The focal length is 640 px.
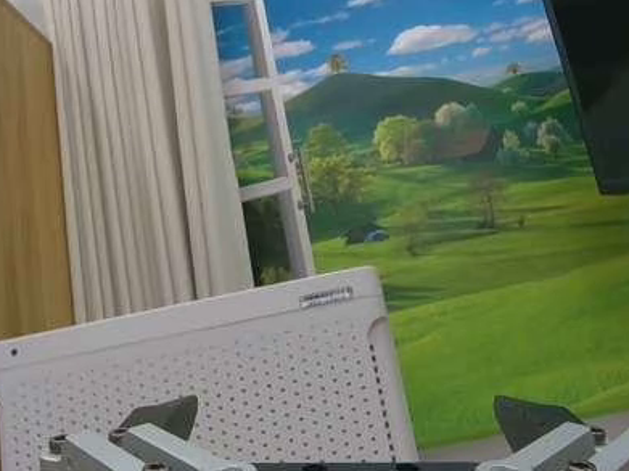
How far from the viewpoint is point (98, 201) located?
132.1 cm

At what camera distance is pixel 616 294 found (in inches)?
49.45

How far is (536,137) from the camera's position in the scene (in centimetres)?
136.1

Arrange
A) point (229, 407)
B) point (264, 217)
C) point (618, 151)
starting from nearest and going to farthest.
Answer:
1. point (229, 407)
2. point (618, 151)
3. point (264, 217)

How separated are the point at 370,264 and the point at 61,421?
721mm

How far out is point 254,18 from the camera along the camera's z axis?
1.542 meters

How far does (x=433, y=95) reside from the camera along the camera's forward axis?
1422 millimetres

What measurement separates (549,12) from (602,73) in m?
0.145

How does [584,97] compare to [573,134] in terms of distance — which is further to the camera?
[573,134]

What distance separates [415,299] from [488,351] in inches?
7.02

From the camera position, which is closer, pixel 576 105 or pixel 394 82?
pixel 576 105

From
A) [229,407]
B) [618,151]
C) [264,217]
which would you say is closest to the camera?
[229,407]

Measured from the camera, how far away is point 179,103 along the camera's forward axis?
137.0cm

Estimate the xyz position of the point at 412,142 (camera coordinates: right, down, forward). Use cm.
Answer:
(21.6, -20.3, 140.4)

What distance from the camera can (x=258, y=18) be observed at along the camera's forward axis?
1.540 m

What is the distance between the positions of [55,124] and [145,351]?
2.425ft

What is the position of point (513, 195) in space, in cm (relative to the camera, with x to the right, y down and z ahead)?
(42.1, -8.3, 133.9)

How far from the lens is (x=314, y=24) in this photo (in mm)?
1512

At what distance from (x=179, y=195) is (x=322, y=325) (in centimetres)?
61.0

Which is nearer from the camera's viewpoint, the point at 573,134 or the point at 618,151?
the point at 618,151

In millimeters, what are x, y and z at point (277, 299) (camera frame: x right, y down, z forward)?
(-48, 85, 828)

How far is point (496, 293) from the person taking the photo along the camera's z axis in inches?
50.99

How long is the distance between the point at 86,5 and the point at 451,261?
1.005m
